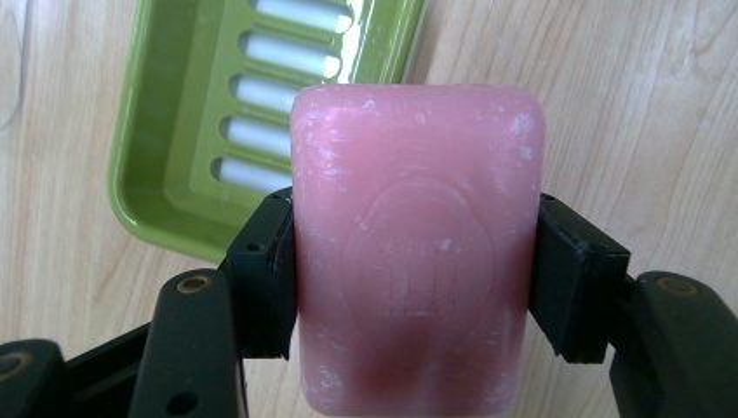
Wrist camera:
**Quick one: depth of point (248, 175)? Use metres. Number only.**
0.155

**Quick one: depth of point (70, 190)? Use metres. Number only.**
0.175

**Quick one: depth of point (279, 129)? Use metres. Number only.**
0.152

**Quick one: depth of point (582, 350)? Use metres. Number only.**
0.069

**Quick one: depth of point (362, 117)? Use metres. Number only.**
0.066

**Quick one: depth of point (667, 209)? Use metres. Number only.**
0.151

